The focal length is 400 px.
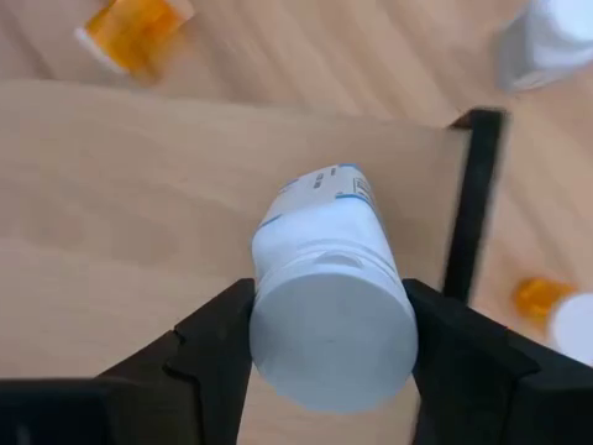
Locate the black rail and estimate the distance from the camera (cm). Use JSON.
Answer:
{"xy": [463, 211], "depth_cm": 13.9}

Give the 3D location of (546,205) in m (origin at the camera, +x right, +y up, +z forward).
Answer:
(0.188, 0.012, 0.301)

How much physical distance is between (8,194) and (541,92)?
0.35 meters

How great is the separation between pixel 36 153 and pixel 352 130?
0.15 metres

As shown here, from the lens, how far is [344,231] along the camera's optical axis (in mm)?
101

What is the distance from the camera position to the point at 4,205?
19.9 centimetres

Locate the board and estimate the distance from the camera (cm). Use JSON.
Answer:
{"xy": [87, 186], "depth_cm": 19.3}

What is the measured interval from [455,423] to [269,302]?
4.4 cm

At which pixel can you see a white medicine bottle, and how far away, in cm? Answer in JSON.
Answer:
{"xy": [332, 303], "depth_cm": 8.5}

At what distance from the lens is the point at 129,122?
187mm

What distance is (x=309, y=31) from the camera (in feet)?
1.03

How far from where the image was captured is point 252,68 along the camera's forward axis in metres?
0.32

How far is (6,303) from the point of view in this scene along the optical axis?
0.667 ft

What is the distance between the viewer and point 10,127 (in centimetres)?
19.6

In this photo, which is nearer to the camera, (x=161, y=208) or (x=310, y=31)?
(x=161, y=208)

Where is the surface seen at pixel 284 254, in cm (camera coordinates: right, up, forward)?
(-0.3, -0.8, 9.9)

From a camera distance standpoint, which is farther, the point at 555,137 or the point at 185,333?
the point at 555,137

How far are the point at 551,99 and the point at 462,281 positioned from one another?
23.2cm

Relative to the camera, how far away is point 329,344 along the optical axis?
0.288 feet

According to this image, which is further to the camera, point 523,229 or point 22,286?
point 523,229
